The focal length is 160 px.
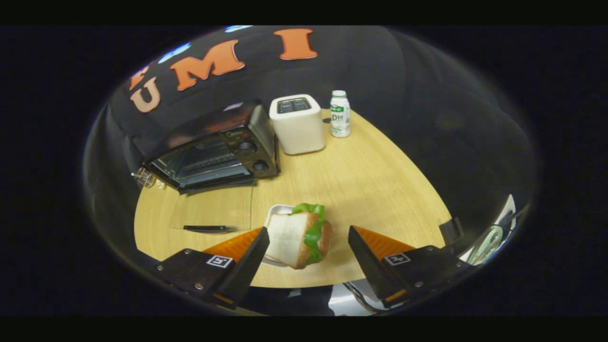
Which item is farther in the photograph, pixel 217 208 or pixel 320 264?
pixel 217 208

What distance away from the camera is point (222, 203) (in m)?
0.339

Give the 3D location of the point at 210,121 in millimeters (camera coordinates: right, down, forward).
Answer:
(-213, -140, 272)

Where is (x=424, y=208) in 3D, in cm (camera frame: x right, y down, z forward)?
(26.1, 8.0, 27.0)

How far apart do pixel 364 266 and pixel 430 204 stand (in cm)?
30.0

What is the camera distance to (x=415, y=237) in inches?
9.28

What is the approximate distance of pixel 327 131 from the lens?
18.57 inches

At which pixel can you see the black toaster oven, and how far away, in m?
(213, 147), 0.362 m

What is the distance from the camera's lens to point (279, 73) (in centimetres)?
46.6

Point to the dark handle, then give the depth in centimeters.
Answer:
[205, 228], 27.3 centimeters

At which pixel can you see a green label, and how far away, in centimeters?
[340,114], 37.7 centimeters

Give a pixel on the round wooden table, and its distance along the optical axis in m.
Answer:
(375,185), 0.328 m

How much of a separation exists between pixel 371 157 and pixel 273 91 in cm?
47.8

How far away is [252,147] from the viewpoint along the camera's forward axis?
0.889 ft

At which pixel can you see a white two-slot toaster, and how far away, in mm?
(298,124), 326 mm

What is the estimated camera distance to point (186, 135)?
24.8cm

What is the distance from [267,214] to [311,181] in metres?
0.129

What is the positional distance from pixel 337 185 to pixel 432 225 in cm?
24.7

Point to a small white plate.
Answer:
[277,210]

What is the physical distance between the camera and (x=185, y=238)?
279 mm

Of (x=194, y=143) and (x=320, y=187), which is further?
(x=320, y=187)

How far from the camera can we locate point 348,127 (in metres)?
0.427
